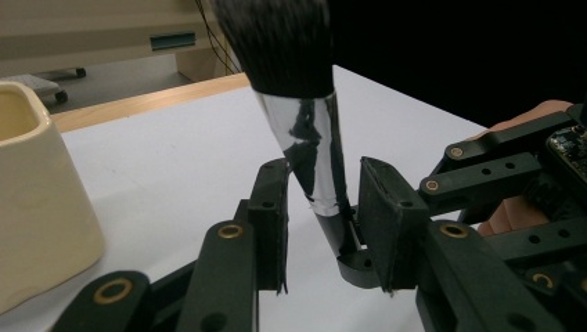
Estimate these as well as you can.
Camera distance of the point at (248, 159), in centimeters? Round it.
I'd say 32 cm.
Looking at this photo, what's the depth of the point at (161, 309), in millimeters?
I'd say 62 mm.
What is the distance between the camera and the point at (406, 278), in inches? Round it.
Its depth is about 3 in.
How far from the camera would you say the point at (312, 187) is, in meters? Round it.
I'd estimate 0.08 m.
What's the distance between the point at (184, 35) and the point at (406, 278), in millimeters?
1576 mm or so.
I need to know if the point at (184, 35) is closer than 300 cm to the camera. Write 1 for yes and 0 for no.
1
